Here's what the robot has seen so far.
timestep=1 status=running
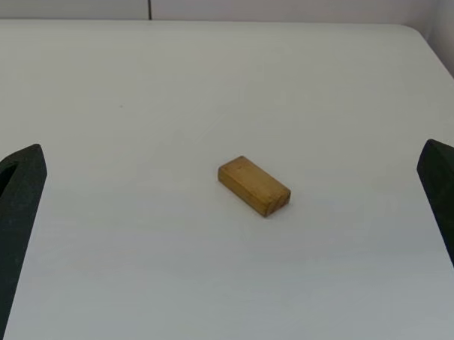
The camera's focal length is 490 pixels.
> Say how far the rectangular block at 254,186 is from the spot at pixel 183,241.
3.0in
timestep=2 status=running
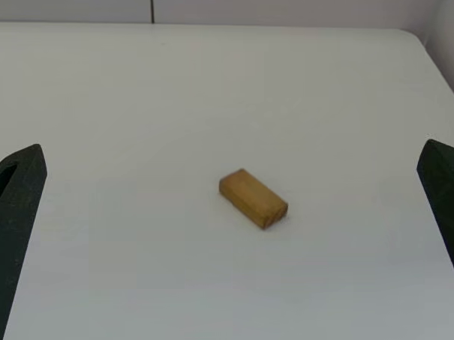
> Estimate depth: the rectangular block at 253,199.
16.2in
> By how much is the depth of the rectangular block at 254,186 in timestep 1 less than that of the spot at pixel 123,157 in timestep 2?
2.9in
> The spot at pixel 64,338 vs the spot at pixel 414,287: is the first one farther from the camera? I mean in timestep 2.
no
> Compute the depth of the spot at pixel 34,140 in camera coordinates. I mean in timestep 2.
19.0in
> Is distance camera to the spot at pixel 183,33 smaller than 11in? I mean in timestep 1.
no
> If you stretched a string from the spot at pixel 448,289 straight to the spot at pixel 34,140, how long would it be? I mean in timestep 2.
15.6in
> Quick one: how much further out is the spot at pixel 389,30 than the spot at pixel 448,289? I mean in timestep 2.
12.8in
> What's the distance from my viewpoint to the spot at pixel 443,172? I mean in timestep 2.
4.5in
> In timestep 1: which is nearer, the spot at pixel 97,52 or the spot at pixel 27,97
the spot at pixel 27,97
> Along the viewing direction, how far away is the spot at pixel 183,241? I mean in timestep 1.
14.4in
